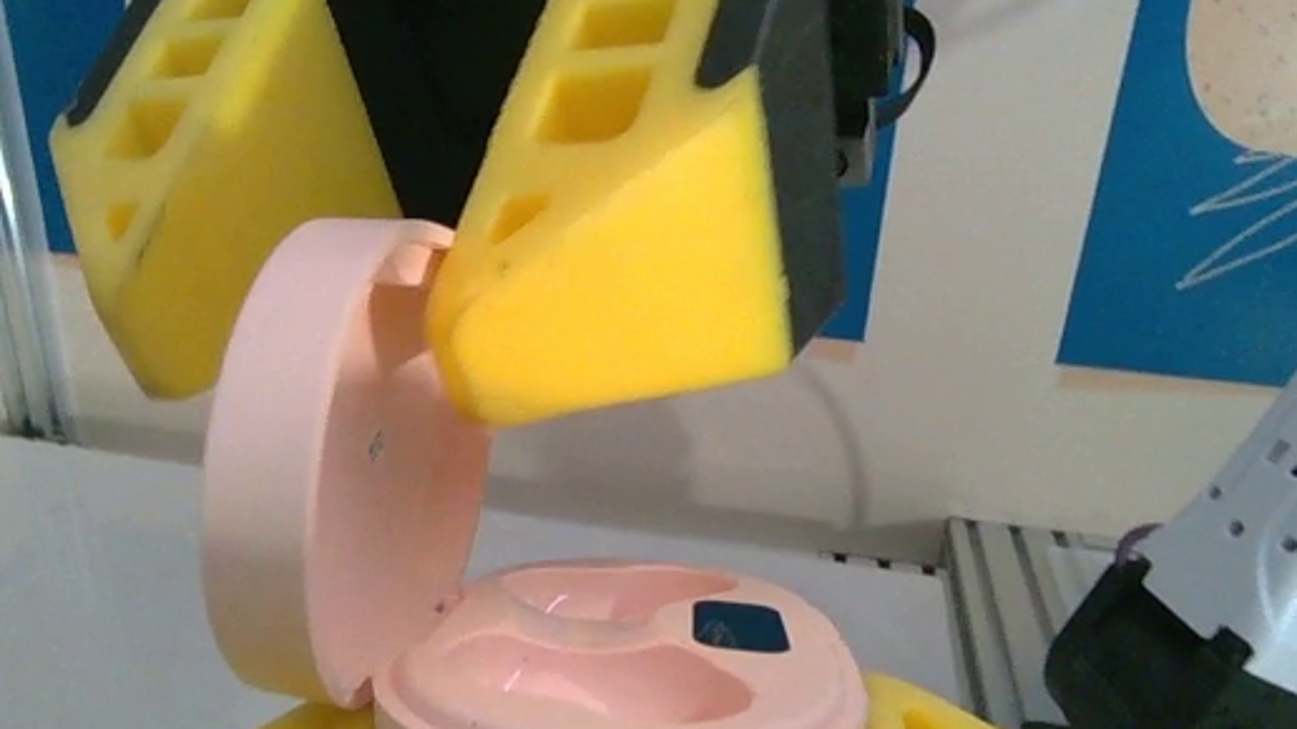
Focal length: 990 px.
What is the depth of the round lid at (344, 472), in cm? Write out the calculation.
Real size ≈ 3.6 cm
Endpoints: (322, 700), (370, 223)
Size in pixels = √((370 - 322)² + (700 - 223)²) = 479 px
Depth = focal length × real size / size in pixels = 990 × 3.6 / 479 = 7.4 cm
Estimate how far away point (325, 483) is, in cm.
6.8
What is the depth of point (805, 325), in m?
0.114
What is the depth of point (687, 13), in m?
0.099
